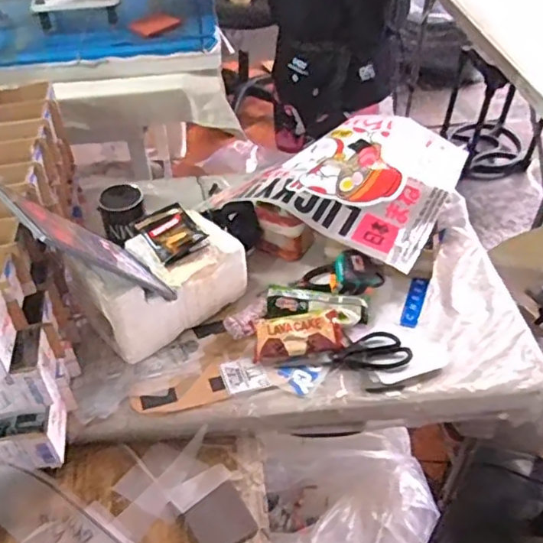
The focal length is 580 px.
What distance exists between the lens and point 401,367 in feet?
2.816

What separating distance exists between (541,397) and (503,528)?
2.129 feet

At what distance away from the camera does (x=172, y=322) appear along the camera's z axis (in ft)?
2.814

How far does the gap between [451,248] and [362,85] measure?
1.885 ft

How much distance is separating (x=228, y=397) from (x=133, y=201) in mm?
410

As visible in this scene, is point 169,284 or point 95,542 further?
point 169,284

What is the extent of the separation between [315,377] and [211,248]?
0.247 m

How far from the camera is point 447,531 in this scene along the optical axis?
1343 millimetres

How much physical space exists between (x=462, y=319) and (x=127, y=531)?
58.8 centimetres

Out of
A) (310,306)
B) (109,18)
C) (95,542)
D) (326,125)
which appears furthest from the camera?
(326,125)

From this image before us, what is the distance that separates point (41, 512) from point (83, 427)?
0.394 ft

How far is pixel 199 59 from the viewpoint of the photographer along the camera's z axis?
1265mm

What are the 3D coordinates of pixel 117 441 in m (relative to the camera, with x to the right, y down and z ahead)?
(-0.216, 0.239, 0.788)

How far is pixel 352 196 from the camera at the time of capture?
101.5 cm

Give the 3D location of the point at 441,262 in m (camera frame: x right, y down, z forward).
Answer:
(0.289, -0.012, 1.037)

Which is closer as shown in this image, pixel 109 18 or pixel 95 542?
pixel 95 542

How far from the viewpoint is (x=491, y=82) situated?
7.102ft

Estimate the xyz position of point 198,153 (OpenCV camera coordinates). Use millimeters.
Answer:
(-362, -568, 2870)

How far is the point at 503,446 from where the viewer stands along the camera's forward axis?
1.597 m

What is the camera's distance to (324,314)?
0.902m

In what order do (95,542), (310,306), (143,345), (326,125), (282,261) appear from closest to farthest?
(95,542)
(143,345)
(310,306)
(282,261)
(326,125)

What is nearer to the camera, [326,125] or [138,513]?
[138,513]

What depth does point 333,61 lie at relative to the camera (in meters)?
1.446
